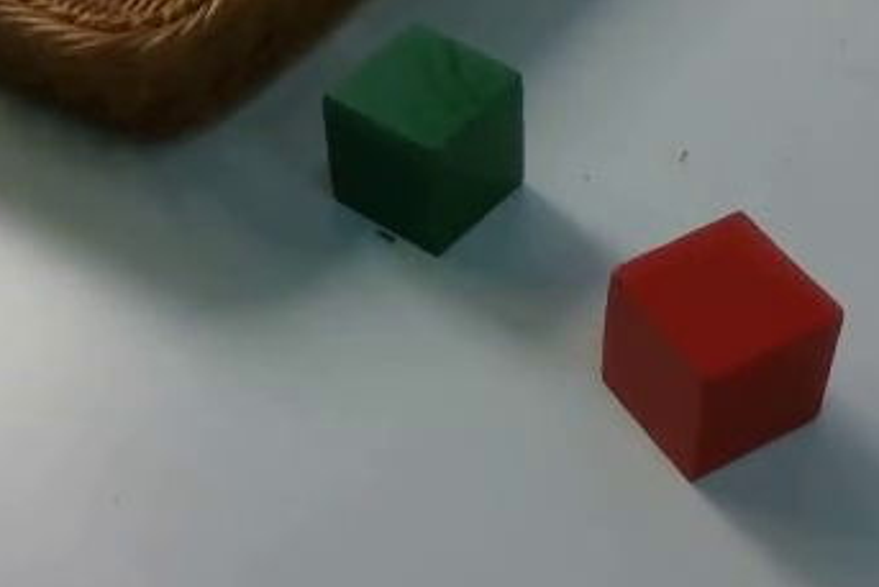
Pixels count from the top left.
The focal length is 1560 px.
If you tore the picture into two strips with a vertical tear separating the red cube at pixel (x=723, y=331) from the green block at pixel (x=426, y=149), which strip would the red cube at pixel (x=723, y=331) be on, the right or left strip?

right

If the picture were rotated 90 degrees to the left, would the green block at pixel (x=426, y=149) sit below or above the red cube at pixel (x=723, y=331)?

below

